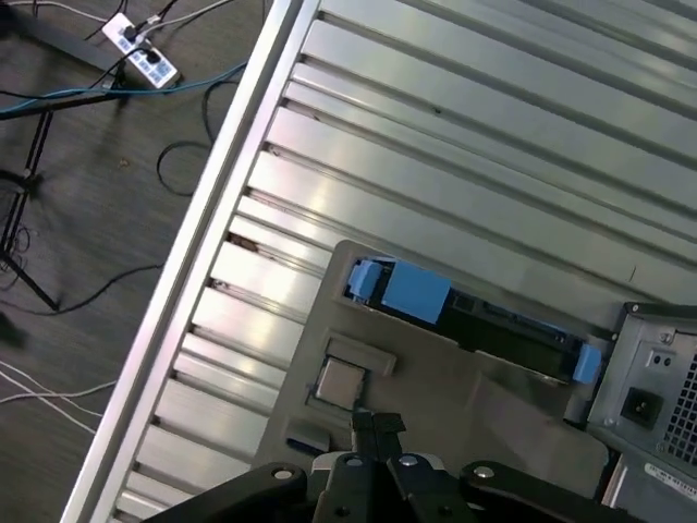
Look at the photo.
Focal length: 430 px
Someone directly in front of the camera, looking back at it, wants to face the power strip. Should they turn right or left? Right.
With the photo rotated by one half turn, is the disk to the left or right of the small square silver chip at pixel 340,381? Left.
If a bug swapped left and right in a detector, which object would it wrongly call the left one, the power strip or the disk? The disk.
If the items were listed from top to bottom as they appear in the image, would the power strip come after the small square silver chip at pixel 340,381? No.
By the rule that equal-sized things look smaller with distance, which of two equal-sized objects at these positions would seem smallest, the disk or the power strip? The power strip.
